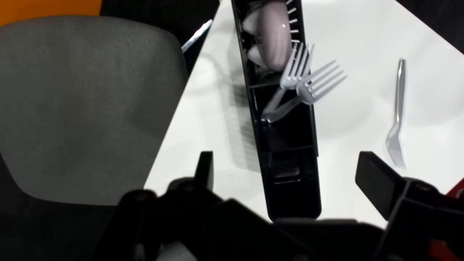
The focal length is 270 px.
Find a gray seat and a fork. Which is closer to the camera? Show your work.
Gray seat: pixel (94, 71), depth ≈ 64.0 cm
Fork: pixel (313, 90), depth ≈ 25.7 cm
Comparison: 25.7 < 64.0
Closer to the camera: fork
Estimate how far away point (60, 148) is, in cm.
70.8
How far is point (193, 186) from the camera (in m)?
0.116
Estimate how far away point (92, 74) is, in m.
0.642
